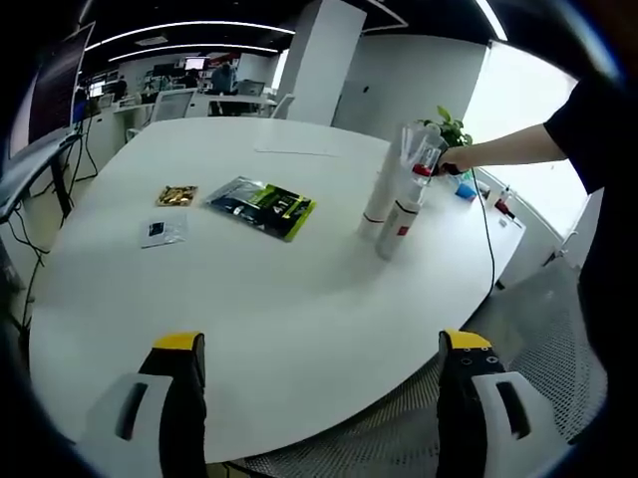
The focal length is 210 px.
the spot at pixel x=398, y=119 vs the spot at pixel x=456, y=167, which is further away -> spot at pixel x=398, y=119
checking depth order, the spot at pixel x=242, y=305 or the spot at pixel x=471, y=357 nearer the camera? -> spot at pixel x=471, y=357
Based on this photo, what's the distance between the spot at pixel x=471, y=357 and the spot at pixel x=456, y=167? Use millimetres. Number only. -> 488
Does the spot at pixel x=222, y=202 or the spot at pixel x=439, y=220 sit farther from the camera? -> spot at pixel x=439, y=220
